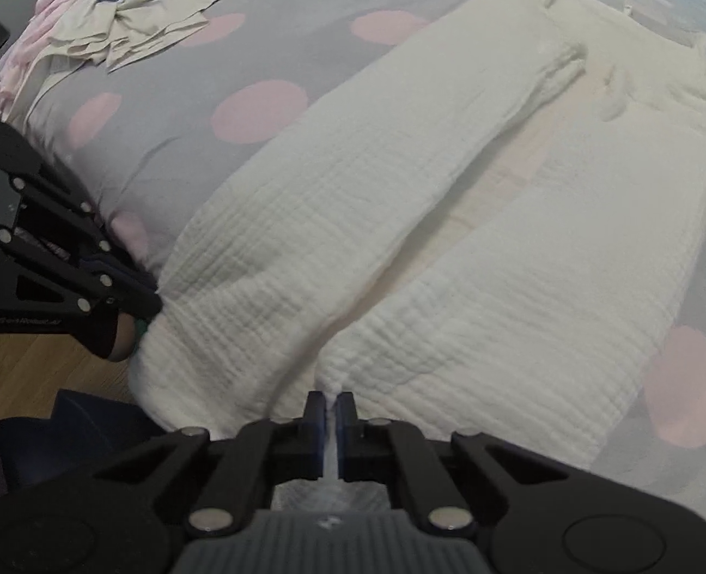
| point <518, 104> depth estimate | 21.9cm |
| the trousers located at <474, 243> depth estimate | 17.6cm |
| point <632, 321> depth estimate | 14.7cm |
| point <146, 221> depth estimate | 24.5cm |
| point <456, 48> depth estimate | 24.9cm |
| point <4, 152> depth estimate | 14.3cm |
